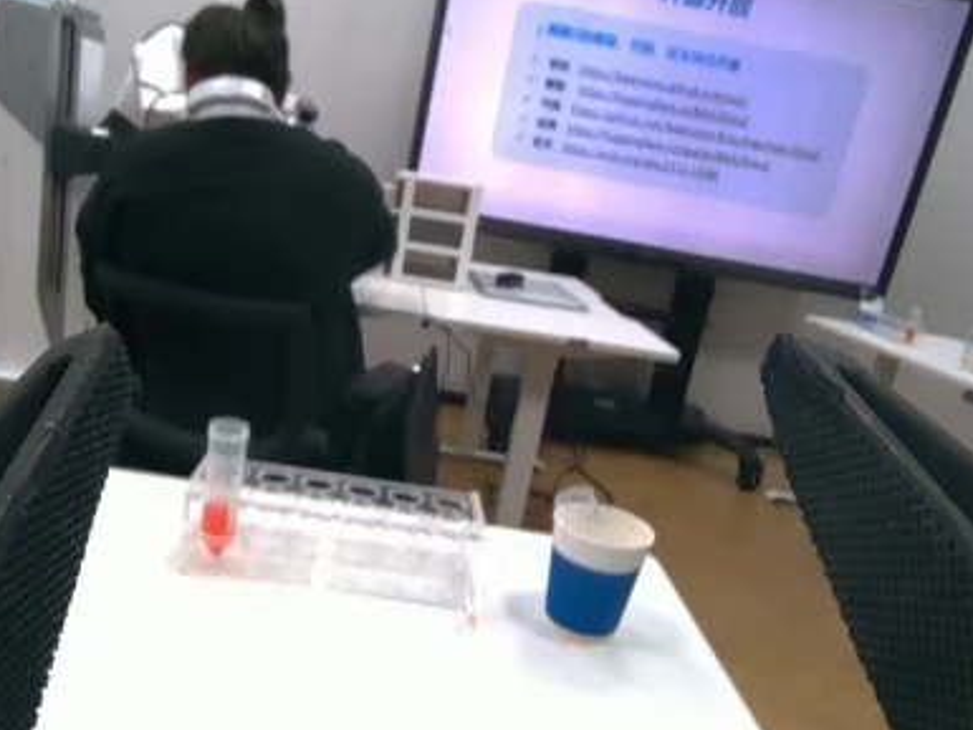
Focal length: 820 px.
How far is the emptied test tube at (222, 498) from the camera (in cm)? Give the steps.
Physical span ≈ 11.3 cm
Endpoints: (218, 554), (229, 418)
Span in pixels = √((229 − 218)² + (554 − 418)²) = 136 px
Distance from the camera = focal length × physical span ÷ span in pixels = 820 × 11.3 ÷ 136 = 68.1 cm
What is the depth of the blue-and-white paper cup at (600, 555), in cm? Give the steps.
Physical span ≈ 10.3 cm
Endpoints: (593, 636), (606, 505)
Span in pixels = √((606 − 593)² + (636 − 505)²) = 132 px
Distance from the camera = focal length × physical span ÷ span in pixels = 820 × 10.3 ÷ 132 = 64.0 cm
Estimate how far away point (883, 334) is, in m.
2.742
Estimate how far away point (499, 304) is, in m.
2.181
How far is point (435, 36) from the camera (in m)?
3.030
